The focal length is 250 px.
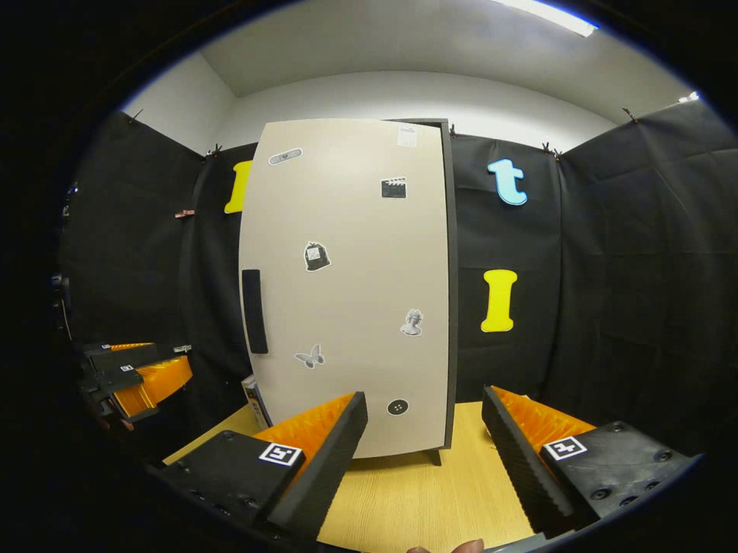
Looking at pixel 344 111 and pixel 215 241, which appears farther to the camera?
pixel 344 111

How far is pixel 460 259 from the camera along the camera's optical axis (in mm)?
856

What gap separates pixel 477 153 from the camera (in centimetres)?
86.0

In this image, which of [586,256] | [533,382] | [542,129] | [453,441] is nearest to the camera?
[453,441]

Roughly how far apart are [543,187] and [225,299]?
1.49 m

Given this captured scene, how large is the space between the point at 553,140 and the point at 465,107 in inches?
21.20

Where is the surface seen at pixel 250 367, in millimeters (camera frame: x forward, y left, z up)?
(946, 552, -446)

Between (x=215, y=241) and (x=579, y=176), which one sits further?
(x=215, y=241)

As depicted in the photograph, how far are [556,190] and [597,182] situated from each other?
0.25 meters

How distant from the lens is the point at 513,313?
2.682 feet

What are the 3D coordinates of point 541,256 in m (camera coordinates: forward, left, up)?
(0.808, -0.685, 0.099)

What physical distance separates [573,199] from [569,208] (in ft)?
0.18

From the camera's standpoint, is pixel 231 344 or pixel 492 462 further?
pixel 231 344

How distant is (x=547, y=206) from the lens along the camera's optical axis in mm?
806

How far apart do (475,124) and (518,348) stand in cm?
121.6

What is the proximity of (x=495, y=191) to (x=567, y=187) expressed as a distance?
0.36 metres

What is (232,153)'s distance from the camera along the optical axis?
96.6cm

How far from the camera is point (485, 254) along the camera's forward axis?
2.768 feet

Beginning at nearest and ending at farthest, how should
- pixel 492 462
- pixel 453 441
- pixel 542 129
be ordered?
pixel 492 462 < pixel 453 441 < pixel 542 129

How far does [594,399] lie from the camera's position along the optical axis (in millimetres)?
464

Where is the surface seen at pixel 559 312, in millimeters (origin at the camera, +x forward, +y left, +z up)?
(777, -770, -171)

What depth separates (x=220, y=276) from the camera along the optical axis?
0.93 metres

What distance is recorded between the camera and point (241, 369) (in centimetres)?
93.7
